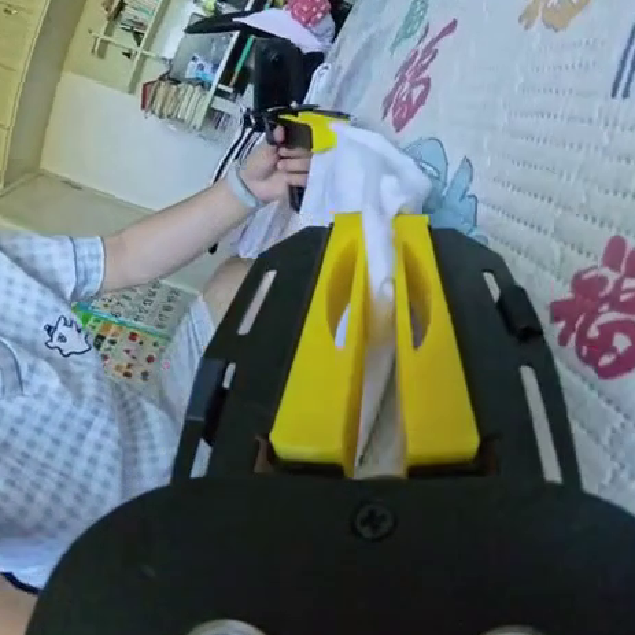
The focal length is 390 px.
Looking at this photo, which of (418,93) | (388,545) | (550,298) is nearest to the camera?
(388,545)

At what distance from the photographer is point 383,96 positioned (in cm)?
35.7

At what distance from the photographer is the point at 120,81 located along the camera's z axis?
2.446 m

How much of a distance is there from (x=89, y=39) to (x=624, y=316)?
3551 mm

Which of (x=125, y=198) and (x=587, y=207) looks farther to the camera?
(x=125, y=198)

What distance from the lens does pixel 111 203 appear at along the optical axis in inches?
118.57

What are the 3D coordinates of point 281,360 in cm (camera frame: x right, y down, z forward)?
(-0.7, 0.9, 8.0)

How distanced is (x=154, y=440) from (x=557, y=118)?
2.018 feet

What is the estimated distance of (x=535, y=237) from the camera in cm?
14.4

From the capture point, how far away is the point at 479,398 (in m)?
0.069

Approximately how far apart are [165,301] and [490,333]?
7.673 feet

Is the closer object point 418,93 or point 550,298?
point 550,298

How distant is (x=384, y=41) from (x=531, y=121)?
0.373m

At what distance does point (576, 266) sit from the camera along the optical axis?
12.2cm

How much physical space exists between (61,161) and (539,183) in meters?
3.752

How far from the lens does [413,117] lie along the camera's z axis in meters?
0.274

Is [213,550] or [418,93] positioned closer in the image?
[213,550]

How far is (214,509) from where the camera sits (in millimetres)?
55

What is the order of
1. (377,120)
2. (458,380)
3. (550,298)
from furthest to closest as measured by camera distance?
(377,120) → (550,298) → (458,380)

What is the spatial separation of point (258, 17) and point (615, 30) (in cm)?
143.4

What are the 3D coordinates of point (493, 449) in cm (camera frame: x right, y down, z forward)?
(2.9, 2.4, 6.2)

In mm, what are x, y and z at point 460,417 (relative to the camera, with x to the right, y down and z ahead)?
(25, 19, 67)

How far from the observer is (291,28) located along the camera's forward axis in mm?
1116
